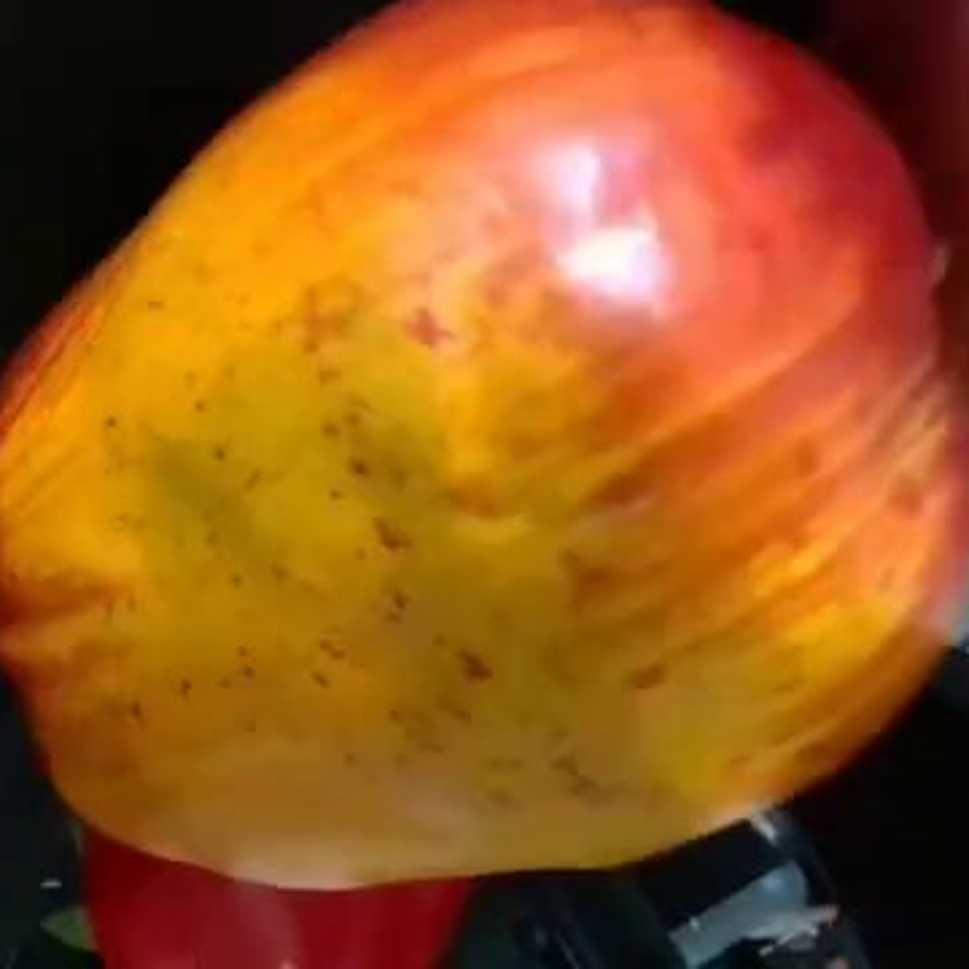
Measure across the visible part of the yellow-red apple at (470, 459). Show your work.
True size ≈ 8.4 cm
Opposite edges: (9, 675), (936, 242)
Size in the image = √((936 - 9)² + (675 - 242)²) = 1023 px
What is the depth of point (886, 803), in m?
0.08
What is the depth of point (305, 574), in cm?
6.4
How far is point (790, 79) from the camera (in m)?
0.06
